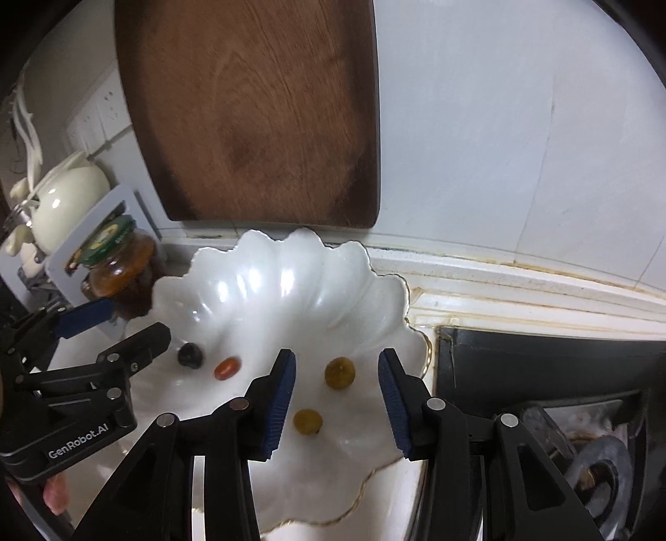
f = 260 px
Query: Which one is closer up, the white table near x=479, y=287 or the yellow-brown round fruit near x=339, y=373? Use a full sentence.
Result: Comparing how far the white table near x=479, y=287 and the yellow-brown round fruit near x=339, y=373 are from the camera, the nearer is the yellow-brown round fruit.
Query: Can you tell me which is farther away, the point at x=370, y=256 or the point at x=447, y=170? Use a full sentence.
Result: For the point at x=370, y=256 versus the point at x=447, y=170, the deeper object is the point at x=370, y=256.
Query: the point at x=142, y=354 further from lens than the point at x=456, y=219
Result: no
Query: hey which is further back, the point at x=313, y=81 or the point at x=444, y=344
Use a full sentence.
Result: When the point at x=313, y=81 and the point at x=444, y=344 are compared by camera distance, the farther is the point at x=444, y=344.
Query: Kindly provide the distance between the point at x=142, y=354 and the white table near x=479, y=287. (Unit: centimetres) Roughly is fine. Use a full sentence.
Result: A straight line from the point at x=142, y=354 to the white table near x=479, y=287 would be 31 cm long.
Query: How far is the point at x=165, y=363 from where the picture was taken in centimetres? Roughly is fine. Use a full sentence.
Result: From where the picture was taken, the point at x=165, y=363 is about 22 cm away.
